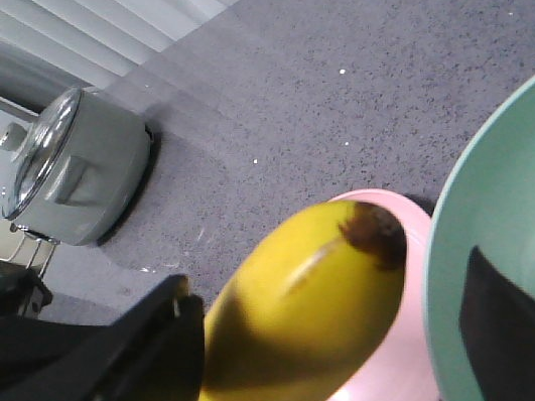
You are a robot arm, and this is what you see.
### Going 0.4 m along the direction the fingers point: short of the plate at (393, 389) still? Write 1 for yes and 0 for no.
0

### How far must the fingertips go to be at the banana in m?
0.015 m.

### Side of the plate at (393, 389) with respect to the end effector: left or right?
Right.

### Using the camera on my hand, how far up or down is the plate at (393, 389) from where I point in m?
Down: 0.168 m.

